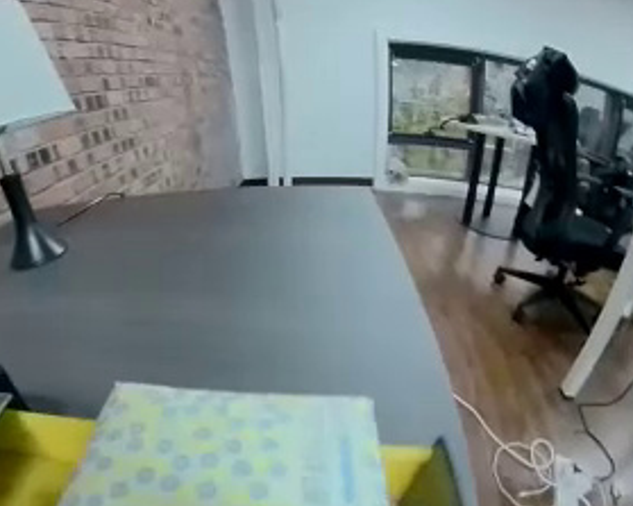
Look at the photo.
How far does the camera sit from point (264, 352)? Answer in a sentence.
Point (264, 352) is at a depth of 0.25 metres.
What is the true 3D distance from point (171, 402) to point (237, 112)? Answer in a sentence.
Measured point to point, point (171, 402) and point (237, 112) are 3.50 metres apart.
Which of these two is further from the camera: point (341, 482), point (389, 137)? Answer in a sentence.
Depth comparison of point (341, 482) and point (389, 137): the farther is point (389, 137).
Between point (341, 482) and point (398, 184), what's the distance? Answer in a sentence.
A string stretched from point (341, 482) to point (398, 184) would measure 3.63 metres.
